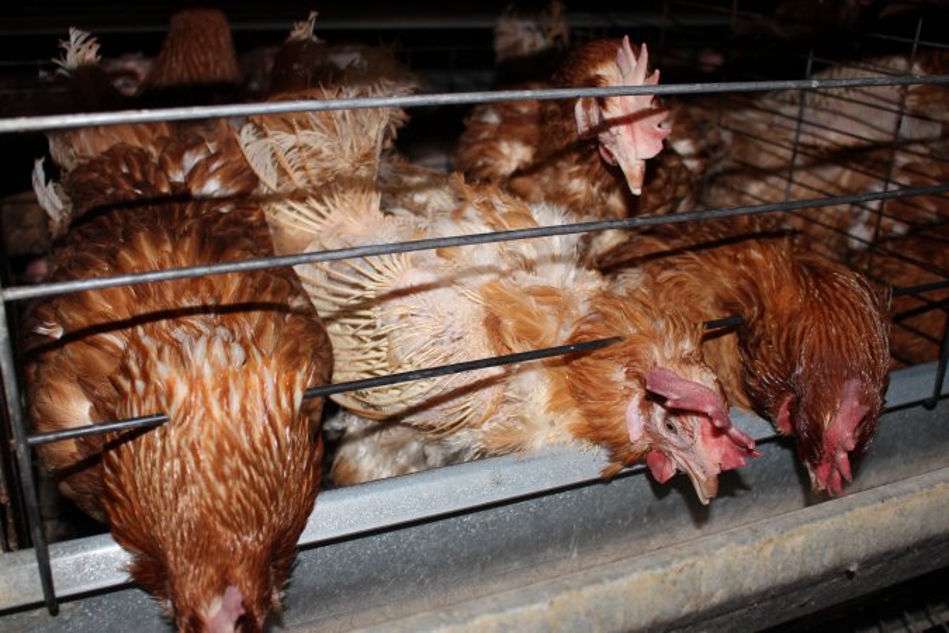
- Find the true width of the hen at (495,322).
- 0.169 m
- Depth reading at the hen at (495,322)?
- 0.771 m
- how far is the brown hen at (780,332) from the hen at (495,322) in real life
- 0.194 m
